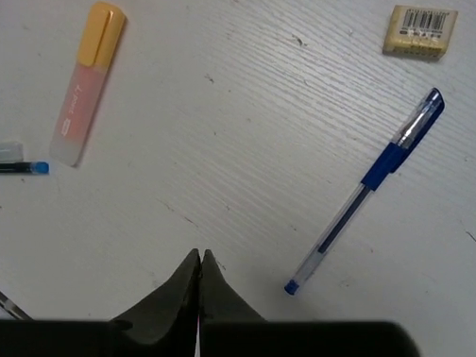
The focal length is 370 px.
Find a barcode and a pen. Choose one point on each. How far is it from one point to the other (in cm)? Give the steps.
Barcode: pixel (420, 22), depth: about 20.0 cm
Pen: pixel (429, 109), depth: about 20.9 cm
Gap in the image plane: about 4.6 cm
Depth gap = 20.9 - 20.0 = 0.9 cm
Straight-line distance = sqrt(gap in the image plane^2 + depth gap^2) = sqrt(4.6^2 + 0.9^2) = 4.7 cm
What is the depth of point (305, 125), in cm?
23.6
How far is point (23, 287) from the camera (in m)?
0.32
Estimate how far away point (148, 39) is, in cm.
26.0
